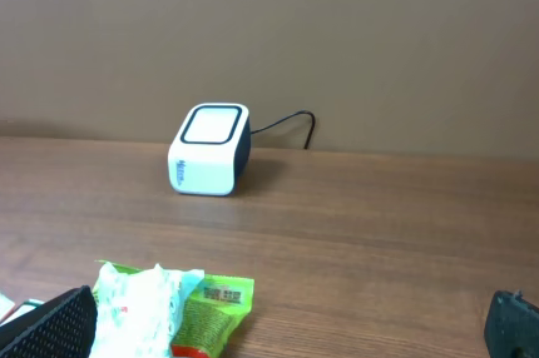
claw tip to the green packet at (217, 306) distance: 247 millimetres
